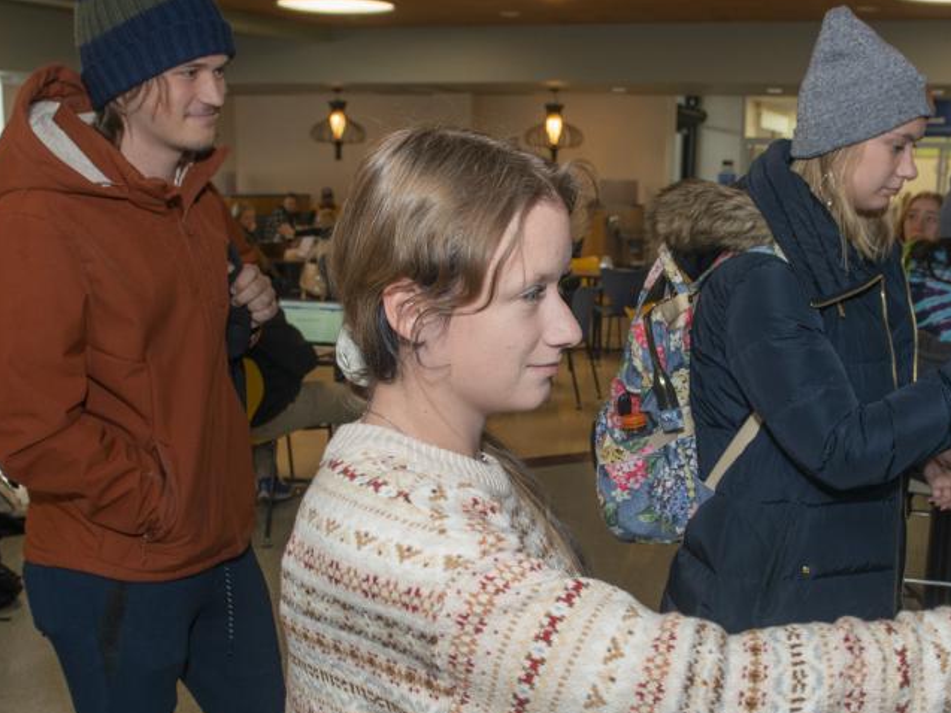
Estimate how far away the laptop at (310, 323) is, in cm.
625.0
